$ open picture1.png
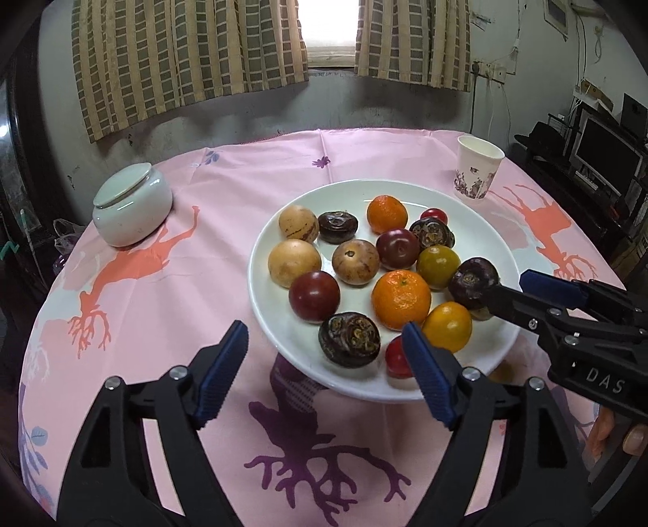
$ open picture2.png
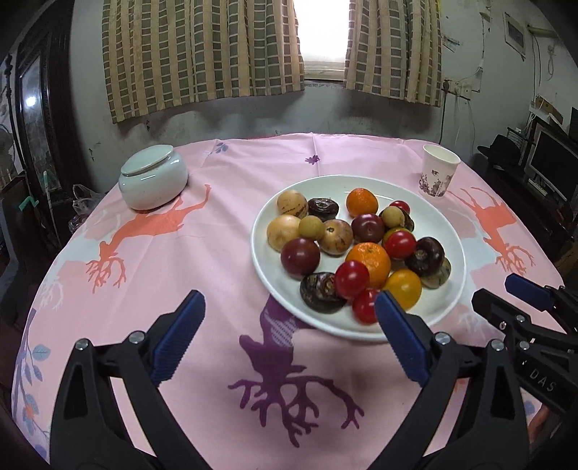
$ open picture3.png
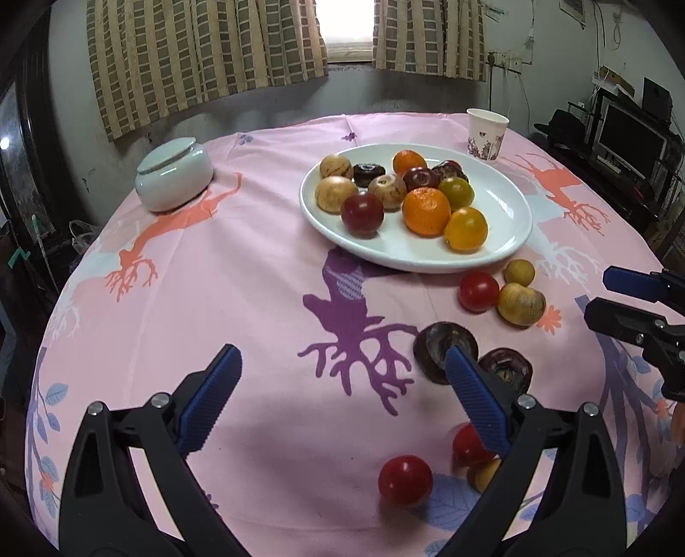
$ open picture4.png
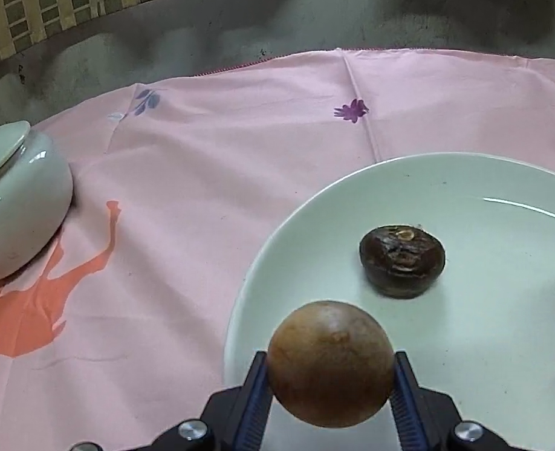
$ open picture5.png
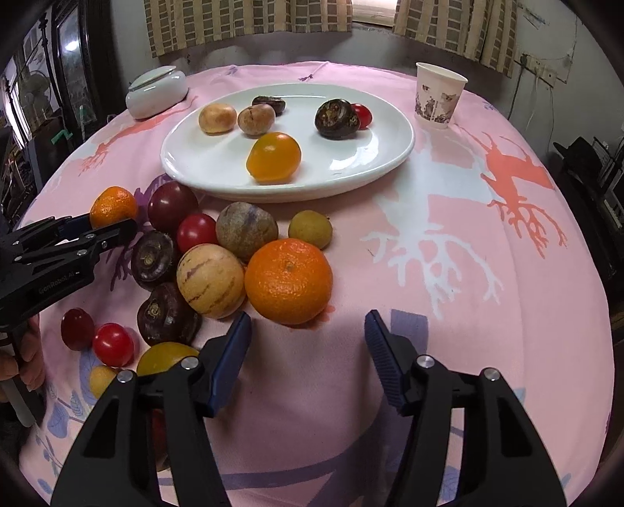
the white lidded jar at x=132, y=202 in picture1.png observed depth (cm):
25
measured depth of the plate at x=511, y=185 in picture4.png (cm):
20
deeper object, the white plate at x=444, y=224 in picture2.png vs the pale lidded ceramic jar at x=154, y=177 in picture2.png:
pale lidded ceramic jar
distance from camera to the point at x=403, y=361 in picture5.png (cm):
8
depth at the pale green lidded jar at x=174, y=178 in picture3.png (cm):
31
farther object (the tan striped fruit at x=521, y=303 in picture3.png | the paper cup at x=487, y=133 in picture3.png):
paper cup
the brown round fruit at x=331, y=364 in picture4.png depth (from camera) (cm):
9
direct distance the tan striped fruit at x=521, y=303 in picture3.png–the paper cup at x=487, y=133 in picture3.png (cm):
30
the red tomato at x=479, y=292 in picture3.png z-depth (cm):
17
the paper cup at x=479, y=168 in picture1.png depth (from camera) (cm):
27
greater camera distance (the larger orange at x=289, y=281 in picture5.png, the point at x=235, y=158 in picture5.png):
point at x=235, y=158 in picture5.png
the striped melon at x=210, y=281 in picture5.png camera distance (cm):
11
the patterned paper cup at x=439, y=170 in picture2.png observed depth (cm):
29
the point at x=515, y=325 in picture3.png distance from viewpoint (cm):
17
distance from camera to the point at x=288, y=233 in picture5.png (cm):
15
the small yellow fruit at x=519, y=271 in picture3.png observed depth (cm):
19
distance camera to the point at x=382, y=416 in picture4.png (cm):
13
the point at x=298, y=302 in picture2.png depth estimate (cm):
19
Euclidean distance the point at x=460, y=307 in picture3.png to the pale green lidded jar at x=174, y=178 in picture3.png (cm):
39
